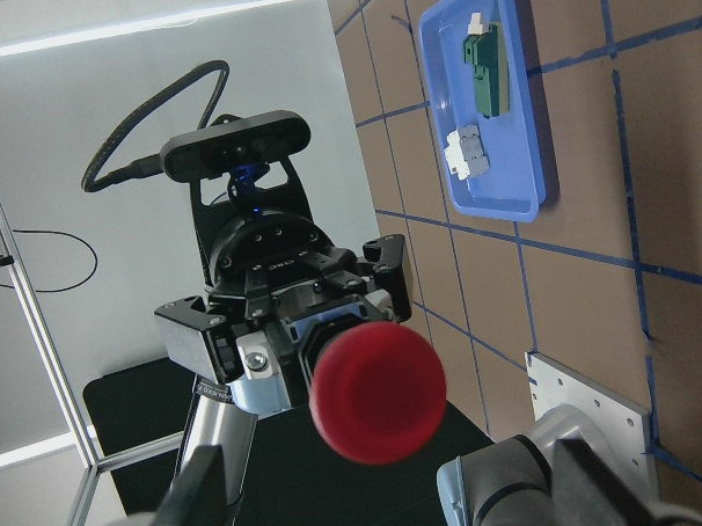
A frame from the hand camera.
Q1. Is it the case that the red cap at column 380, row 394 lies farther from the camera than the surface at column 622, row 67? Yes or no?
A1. no

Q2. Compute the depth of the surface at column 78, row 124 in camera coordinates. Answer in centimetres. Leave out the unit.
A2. 187.3

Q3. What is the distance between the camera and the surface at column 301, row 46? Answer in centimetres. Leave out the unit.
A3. 196.5

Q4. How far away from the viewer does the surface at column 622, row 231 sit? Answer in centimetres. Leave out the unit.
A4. 62.2

